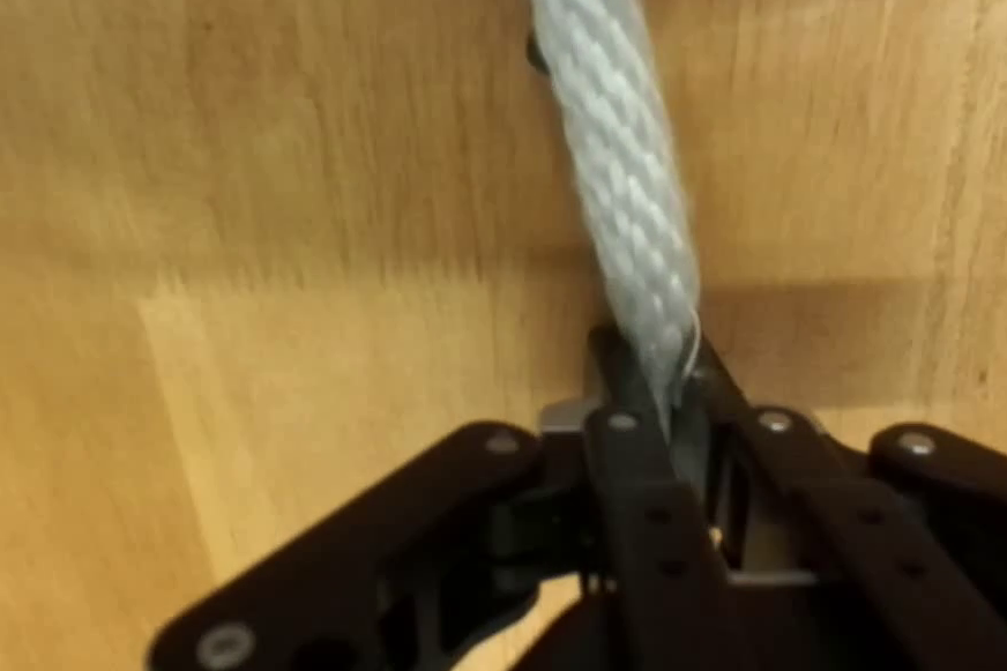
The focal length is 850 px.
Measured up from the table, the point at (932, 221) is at 0.0 inches.
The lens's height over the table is 5.8 inches.
